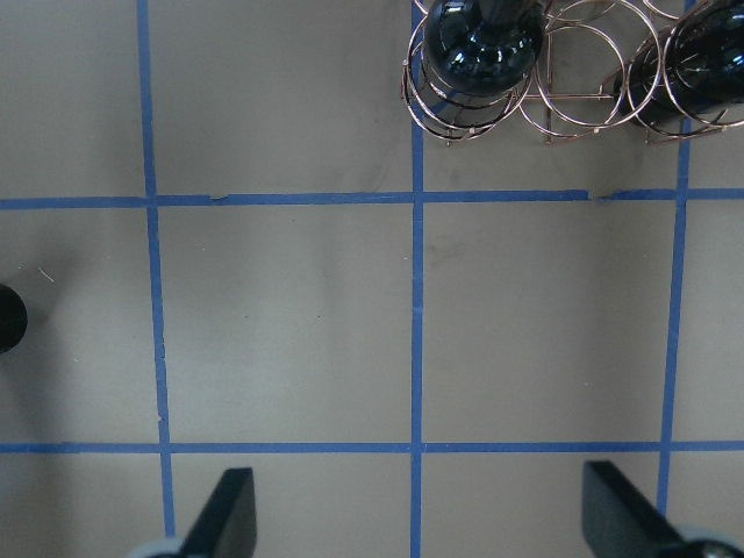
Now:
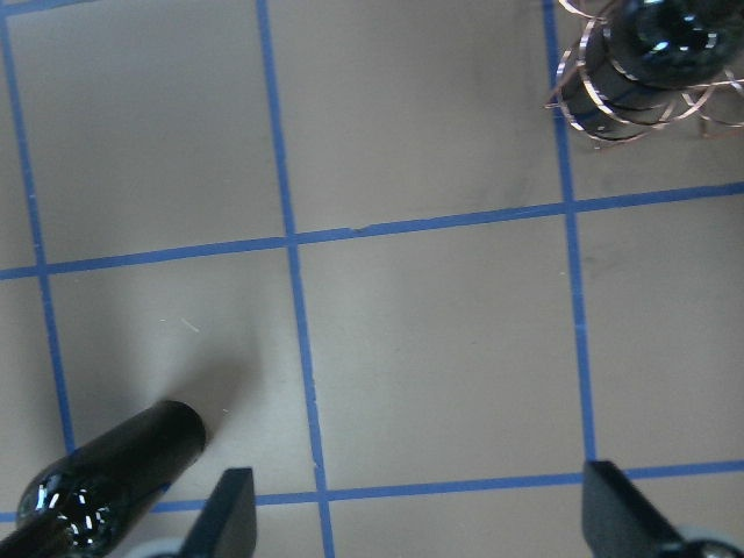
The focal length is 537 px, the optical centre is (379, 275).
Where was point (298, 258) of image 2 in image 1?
[156, 219]
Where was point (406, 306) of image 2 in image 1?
[258, 275]
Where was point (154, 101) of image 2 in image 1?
[21, 46]
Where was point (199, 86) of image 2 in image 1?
[68, 36]
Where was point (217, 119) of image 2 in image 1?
[85, 71]
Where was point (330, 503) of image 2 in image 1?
[172, 456]
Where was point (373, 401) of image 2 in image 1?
[220, 363]
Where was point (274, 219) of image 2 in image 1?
[136, 179]
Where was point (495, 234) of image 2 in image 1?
[348, 215]
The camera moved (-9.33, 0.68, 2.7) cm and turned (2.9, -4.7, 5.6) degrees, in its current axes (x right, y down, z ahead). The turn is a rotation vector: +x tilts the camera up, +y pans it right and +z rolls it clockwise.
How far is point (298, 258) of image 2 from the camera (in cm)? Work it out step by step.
Same point in image 1: (156, 219)
Lens distortion: small
Without the rotation = (156, 219) rotated by (-2.9, 4.7, -5.6) degrees = (204, 267)
Disparity in x = 204 - 298 = -94 px
Pixels from centre = 204 - 379 = -175 px
Depth = (focal length * move right - pixels from centre * move ahead) / disparity = (537 * (-9.33) - (-175) * 2.7) / (-94) = (-5010.21 - (-472.5)) / (-94) = -4537.71 / (-94) = 48.3 cm
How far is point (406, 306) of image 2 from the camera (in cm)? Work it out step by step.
Same point in image 1: (258, 275)
Lens distortion: small
Without the rotation = (258, 275) rotated by (-2.9, 4.7, -5.6) degrees = (305, 312)
Disparity in x = 305 - 406 = -101 px
Pixels from centre = 305 - 379 = -74 px
Depth = (focal length * move right - pixels from centre * move ahead) / disparity = (537 * (-9.33) - (-74) * 2.7) / (-101) = (-5010.21 - (-199.8)) / (-101) = -4810.41 / (-101) = 47.6 cm
